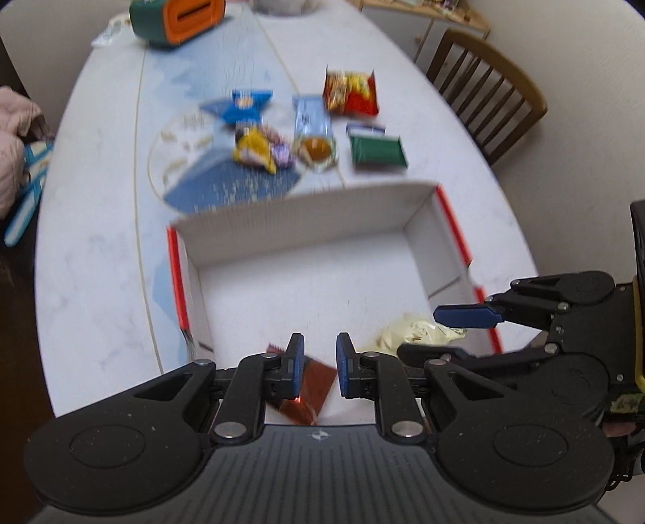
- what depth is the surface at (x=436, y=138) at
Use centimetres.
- 48.7 cm.
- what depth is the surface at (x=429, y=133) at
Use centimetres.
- 48.8 cm.
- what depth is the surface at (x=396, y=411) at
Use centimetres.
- 6.7 cm.
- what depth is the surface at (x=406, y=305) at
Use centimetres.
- 36.7 cm.
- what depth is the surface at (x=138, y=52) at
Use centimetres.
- 48.2 cm.
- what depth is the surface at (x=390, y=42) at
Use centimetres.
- 60.4 cm.
